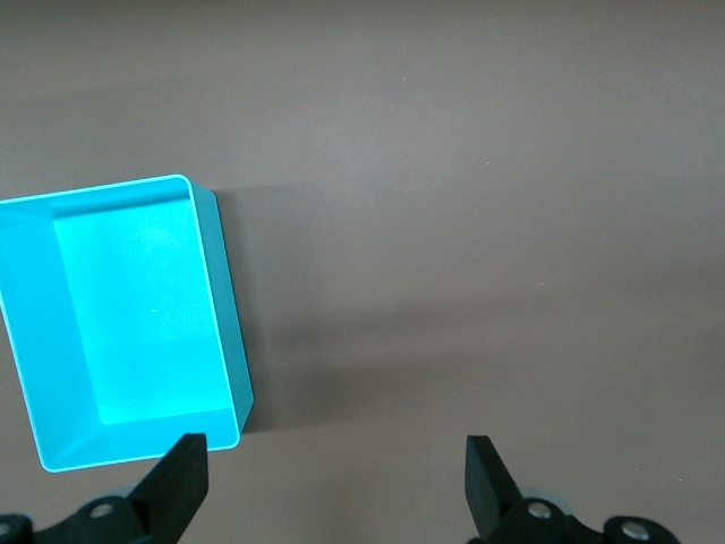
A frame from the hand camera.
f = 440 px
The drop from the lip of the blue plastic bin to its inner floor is 3.7 in.
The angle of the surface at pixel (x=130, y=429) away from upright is 5 deg.
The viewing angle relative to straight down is 7 deg.
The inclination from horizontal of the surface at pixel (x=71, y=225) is 2 deg.
